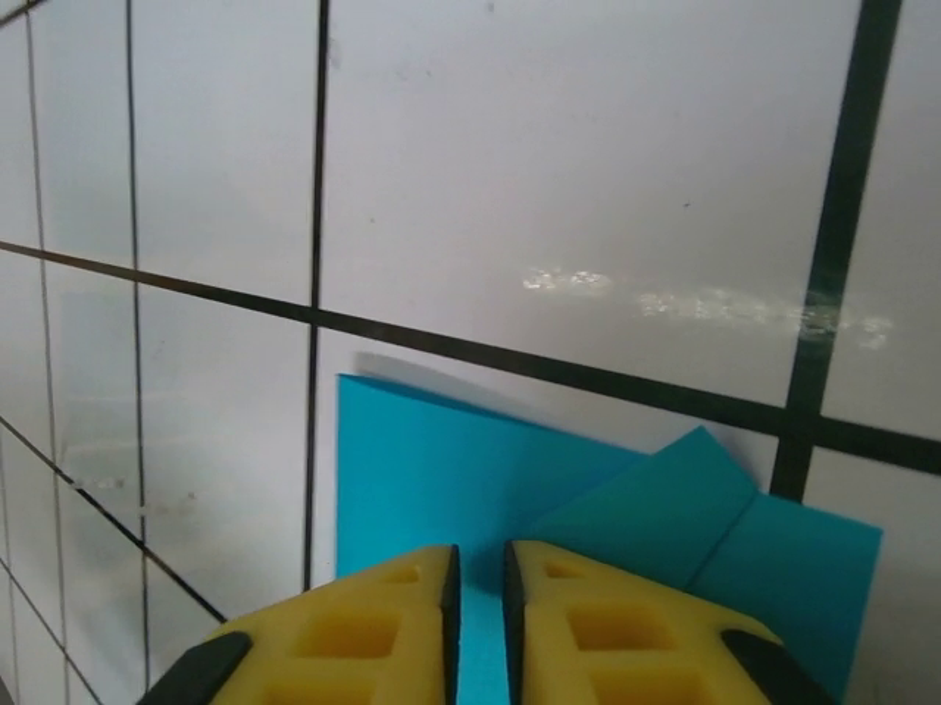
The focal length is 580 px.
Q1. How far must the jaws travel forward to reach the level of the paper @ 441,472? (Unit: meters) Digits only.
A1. 0.018

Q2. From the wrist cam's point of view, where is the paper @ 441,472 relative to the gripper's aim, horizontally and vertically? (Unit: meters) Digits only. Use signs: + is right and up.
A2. -0.007, 0.007

